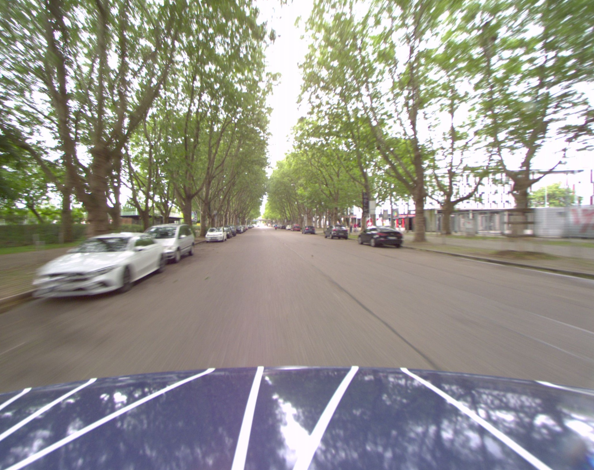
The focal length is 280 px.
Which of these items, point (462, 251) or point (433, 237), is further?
point (433, 237)

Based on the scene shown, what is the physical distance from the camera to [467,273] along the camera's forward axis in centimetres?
995

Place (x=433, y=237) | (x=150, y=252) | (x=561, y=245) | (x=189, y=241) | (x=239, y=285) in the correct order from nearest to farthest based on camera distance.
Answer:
(x=239, y=285)
(x=150, y=252)
(x=189, y=241)
(x=561, y=245)
(x=433, y=237)

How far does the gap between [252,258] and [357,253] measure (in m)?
5.79

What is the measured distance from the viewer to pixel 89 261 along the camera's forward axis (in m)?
6.17

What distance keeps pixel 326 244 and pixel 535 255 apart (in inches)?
432

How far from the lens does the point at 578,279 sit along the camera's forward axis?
377 inches

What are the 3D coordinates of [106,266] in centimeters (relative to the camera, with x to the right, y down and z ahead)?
(-444, 74, 595)

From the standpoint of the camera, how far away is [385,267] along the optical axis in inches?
427

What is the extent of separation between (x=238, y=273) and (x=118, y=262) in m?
3.94

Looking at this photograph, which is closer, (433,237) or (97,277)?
(97,277)

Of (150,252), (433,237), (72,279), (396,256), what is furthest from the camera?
(433,237)

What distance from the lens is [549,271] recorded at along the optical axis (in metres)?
10.5

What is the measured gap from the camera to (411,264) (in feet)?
38.9

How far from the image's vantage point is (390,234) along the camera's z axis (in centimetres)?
1834

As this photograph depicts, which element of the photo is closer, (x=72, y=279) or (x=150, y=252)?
(x=72, y=279)

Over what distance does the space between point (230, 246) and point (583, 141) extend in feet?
89.4

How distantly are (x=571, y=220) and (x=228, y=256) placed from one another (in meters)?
27.1

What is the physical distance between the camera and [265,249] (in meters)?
17.9

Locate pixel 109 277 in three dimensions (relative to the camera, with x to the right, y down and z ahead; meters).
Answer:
(-4.18, 0.93, 5.72)

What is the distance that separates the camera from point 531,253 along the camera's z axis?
14.2m

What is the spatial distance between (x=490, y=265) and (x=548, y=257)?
2.40 metres

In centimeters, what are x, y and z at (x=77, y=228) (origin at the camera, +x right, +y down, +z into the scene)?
(-2208, -59, 2529)
